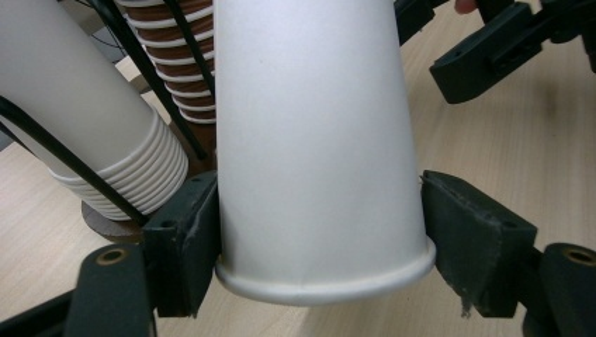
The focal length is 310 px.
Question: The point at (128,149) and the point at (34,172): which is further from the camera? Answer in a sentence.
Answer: For the point at (128,149) versus the point at (34,172), the deeper object is the point at (34,172).

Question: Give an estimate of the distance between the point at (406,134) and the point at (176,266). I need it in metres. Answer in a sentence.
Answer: The vector from the point at (406,134) to the point at (176,266) has a length of 0.064 m.

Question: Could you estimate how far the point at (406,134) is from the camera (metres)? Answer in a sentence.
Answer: The distance from the camera to the point at (406,134) is 0.080 m.

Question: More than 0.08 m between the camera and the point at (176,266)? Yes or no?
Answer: No

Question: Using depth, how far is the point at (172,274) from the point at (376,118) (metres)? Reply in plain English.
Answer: Straight-line distance, the point at (172,274) to the point at (376,118): 0.058 m.

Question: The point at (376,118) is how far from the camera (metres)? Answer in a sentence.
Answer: Along the camera's viewing axis, the point at (376,118) is 0.073 m out.

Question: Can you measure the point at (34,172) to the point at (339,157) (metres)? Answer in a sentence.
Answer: Between the point at (34,172) and the point at (339,157), the distance is 0.340 m.

